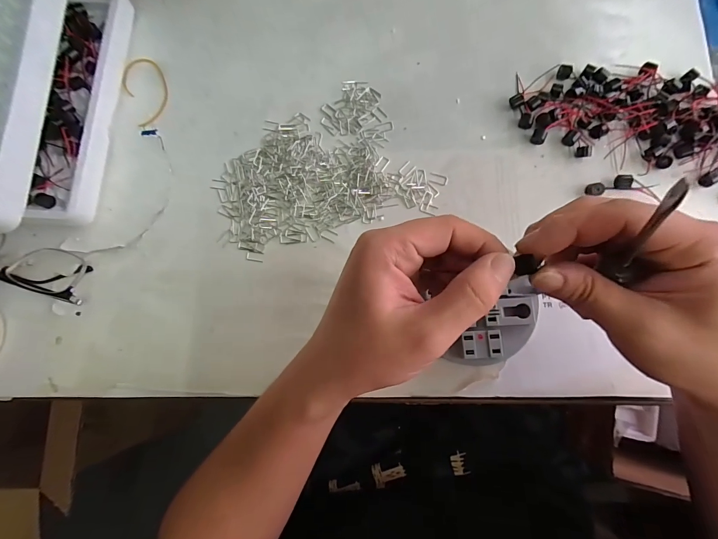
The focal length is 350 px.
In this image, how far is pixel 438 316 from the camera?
0.168 m

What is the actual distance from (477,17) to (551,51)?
3.09 inches

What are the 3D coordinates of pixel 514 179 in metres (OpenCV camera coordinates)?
(0.141, -0.081, 0.313)

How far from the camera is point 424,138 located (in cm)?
32.5

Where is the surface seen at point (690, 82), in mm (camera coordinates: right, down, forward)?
(298, -169, 311)

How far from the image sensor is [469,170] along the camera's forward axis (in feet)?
1.035

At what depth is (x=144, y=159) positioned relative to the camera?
328 millimetres

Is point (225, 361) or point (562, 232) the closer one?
point (562, 232)

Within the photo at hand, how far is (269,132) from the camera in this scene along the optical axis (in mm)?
330

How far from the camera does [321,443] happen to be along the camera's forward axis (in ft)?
0.833

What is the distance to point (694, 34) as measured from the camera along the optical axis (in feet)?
1.062

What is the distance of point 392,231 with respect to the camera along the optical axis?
0.596ft

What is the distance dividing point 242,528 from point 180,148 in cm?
32.5

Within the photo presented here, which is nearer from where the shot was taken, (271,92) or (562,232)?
(562,232)

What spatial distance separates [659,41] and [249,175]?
15.93 inches

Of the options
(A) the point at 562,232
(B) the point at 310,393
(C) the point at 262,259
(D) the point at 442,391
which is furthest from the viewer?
(C) the point at 262,259

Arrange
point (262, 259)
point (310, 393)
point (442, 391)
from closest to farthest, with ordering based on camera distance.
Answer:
1. point (310, 393)
2. point (442, 391)
3. point (262, 259)

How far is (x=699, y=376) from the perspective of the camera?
16.6 cm

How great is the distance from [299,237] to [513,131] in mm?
221

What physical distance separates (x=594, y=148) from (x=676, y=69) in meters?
0.108

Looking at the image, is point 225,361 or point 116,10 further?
point 116,10

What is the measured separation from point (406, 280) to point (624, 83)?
1.017 ft

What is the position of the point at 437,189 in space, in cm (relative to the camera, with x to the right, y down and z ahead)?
(7.2, -7.2, 31.4)
